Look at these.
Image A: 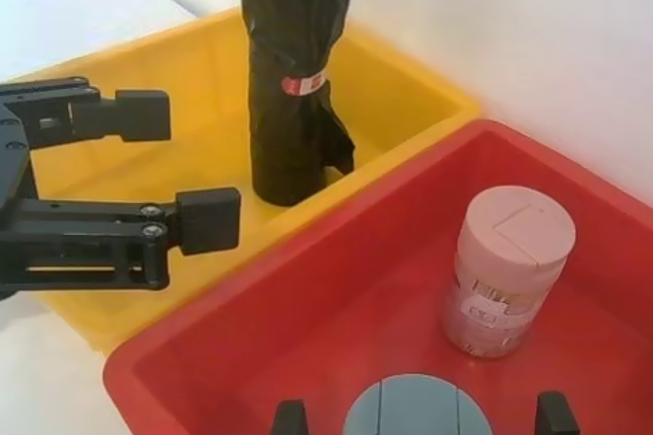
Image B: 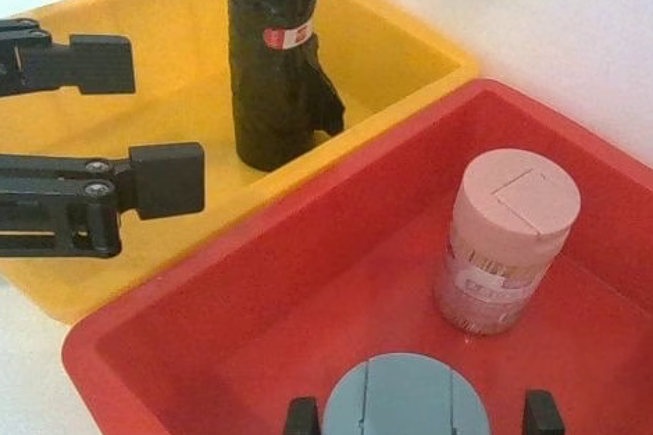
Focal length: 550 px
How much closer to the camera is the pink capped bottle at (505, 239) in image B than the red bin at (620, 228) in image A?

7.0 centimeters

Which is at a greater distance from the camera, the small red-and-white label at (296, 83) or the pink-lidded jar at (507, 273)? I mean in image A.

the small red-and-white label

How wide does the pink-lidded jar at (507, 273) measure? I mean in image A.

about 4.7 centimeters

